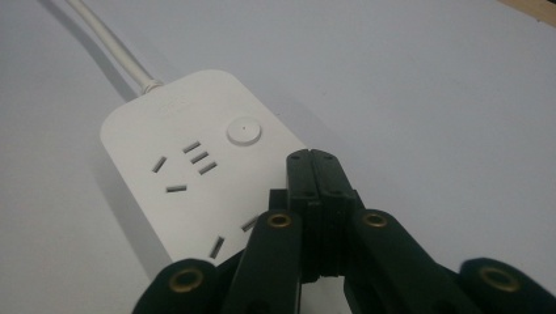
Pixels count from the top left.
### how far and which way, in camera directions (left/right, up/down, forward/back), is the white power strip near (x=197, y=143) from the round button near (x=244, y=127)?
left: 19 millimetres, down: 7 millimetres and back: 4 millimetres

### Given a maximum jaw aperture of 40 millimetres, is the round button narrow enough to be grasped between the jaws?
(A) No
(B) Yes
(B)

